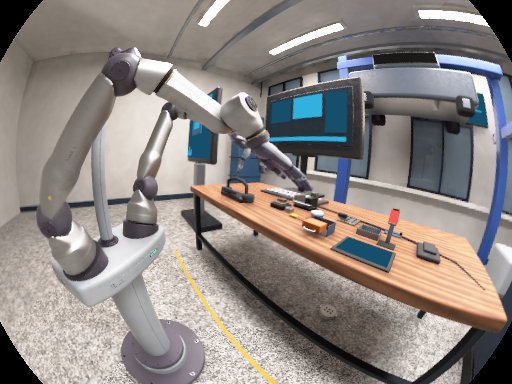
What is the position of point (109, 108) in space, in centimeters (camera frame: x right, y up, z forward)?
(-28.4, 16.2, 22.1)

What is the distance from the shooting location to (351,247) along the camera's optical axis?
630 millimetres

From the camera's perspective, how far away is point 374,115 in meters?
2.268

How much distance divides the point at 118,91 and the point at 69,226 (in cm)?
33.3

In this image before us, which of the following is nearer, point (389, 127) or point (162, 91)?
point (162, 91)

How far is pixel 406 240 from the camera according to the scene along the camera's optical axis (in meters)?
0.678

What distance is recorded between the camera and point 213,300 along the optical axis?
1.187m

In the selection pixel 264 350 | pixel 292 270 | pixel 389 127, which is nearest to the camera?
pixel 264 350

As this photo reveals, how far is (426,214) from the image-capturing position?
1952 mm

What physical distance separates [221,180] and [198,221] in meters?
3.114

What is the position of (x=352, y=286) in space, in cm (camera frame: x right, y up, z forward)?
(96.3, -94.3, 135.8)

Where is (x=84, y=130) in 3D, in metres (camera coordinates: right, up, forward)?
(-0.322, 0.115, 0.194)

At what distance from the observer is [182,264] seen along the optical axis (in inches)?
63.20

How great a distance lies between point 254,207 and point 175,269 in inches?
43.24

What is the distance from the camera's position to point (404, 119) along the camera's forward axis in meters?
2.123

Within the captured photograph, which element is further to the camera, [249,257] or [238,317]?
[249,257]

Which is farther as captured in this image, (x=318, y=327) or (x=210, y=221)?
(x=210, y=221)

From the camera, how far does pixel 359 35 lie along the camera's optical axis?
67.99 inches

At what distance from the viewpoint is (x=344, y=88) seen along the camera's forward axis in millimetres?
1206

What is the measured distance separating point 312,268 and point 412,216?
226.5cm

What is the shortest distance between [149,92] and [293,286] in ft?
5.549

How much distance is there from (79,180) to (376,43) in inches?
273.22

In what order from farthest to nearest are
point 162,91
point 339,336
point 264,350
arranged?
point 339,336 → point 264,350 → point 162,91
